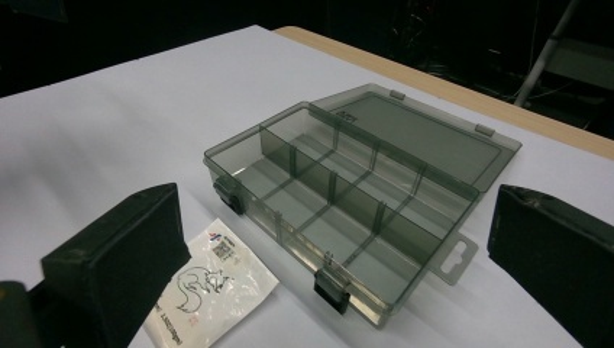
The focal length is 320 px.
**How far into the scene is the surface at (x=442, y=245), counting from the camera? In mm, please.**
210 mm from the camera.

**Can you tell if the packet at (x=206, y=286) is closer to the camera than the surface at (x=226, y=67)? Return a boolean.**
true

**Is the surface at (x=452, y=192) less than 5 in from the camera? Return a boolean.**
false

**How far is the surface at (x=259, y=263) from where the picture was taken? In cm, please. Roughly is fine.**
About 23 cm.

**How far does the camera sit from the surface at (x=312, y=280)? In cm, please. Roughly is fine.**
Approximately 23 cm.

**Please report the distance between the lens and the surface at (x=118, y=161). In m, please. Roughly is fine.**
Estimated at 0.33 m.

